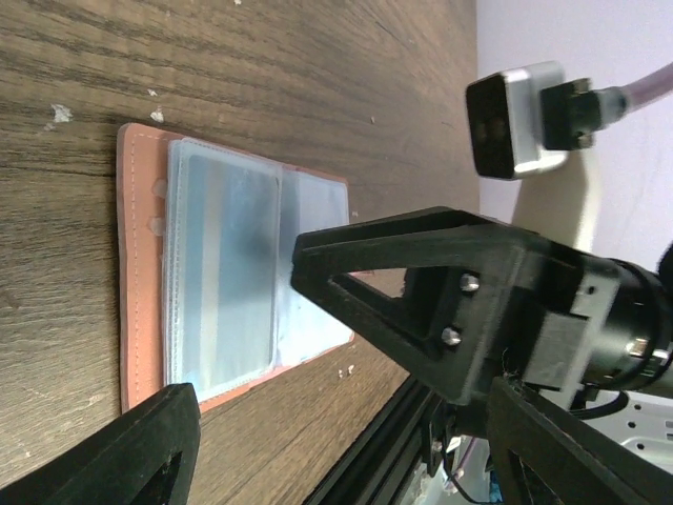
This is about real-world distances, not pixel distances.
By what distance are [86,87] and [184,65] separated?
42 mm

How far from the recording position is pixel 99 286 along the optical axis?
127 millimetres

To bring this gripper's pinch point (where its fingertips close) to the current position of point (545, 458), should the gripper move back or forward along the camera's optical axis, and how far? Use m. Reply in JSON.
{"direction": "back", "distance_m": 0.021}

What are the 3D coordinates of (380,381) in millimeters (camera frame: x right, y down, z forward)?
(31, 100, 328)

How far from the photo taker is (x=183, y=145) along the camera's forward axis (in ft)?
0.470

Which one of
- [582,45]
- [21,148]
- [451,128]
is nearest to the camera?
[21,148]

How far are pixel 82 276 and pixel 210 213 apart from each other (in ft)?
0.158

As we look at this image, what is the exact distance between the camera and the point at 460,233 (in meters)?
0.143

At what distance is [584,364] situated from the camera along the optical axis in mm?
136

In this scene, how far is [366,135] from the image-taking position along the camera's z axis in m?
0.297

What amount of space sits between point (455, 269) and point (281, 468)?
0.143 meters

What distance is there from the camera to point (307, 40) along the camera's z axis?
0.228 meters

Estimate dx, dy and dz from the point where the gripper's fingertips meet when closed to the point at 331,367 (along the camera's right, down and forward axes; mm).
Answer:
(-6, 35, 162)

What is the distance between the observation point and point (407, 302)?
6.91 inches

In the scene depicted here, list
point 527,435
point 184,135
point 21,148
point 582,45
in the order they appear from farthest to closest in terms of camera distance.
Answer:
point 582,45 → point 184,135 → point 21,148 → point 527,435

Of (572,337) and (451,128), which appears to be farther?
(451,128)

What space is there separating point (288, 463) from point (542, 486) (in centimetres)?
16.8

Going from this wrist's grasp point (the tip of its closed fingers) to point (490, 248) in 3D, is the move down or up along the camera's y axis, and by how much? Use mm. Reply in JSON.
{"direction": "up", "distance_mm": 37}

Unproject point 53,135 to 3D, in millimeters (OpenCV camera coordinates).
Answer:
(-81, -34, 115)

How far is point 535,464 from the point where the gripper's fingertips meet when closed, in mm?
41

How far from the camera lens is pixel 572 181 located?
155mm

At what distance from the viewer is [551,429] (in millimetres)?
71

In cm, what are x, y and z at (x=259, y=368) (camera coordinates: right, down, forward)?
(-3.6, 4.9, 17.9)

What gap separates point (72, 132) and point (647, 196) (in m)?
0.752

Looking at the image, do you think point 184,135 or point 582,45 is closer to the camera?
point 184,135

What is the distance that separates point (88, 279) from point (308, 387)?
5.56 inches

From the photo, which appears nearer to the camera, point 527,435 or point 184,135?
point 527,435
